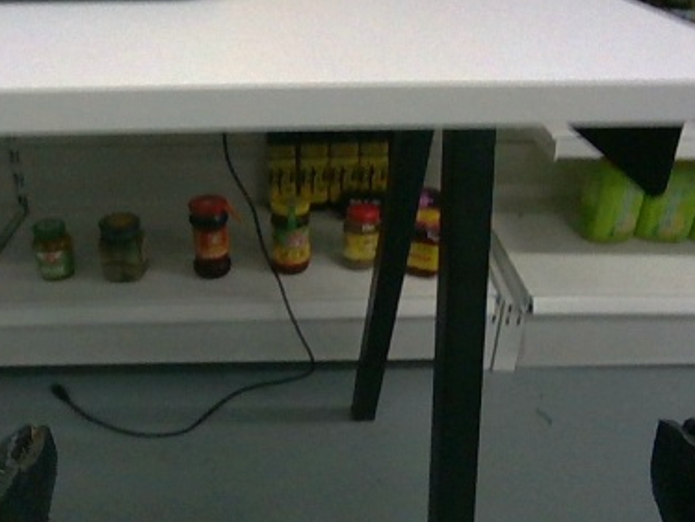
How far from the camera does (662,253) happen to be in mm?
1451

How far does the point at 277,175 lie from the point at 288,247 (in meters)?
0.266

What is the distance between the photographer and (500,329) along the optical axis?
4.412 feet

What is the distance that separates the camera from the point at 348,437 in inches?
47.65

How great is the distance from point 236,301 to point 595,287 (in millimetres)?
624

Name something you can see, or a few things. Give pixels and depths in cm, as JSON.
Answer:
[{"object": "black table leg", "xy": [456, 415], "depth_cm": 67.3}]

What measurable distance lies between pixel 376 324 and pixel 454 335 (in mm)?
419

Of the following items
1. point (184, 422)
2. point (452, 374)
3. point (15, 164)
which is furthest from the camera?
point (15, 164)

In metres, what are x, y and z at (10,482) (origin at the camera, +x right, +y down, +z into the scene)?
(-0.038, 0.025, 0.081)

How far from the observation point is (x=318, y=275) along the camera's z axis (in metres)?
1.318

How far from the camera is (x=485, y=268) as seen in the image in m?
0.642

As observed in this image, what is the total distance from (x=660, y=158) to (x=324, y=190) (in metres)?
1.135

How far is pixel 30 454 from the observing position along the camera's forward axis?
0.087m

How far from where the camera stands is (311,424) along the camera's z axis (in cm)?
123.3

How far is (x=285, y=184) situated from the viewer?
151.4cm

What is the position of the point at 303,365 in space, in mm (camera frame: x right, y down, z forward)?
(-81, 192, 1366)

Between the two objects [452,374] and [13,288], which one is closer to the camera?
[452,374]

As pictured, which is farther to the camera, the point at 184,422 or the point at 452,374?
the point at 184,422
